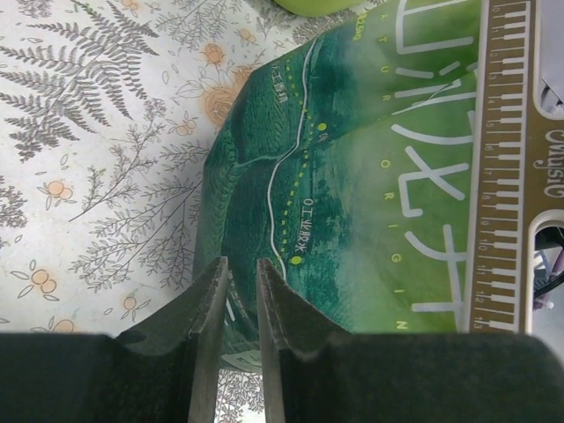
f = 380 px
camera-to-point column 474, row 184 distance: 14.6cm
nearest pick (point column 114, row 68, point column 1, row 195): point column 1, row 195
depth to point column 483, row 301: 13.4cm
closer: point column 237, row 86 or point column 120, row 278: point column 120, row 278
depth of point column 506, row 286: 13.2cm
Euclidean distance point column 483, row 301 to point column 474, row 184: 4.3cm
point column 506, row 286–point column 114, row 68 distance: 29.6cm
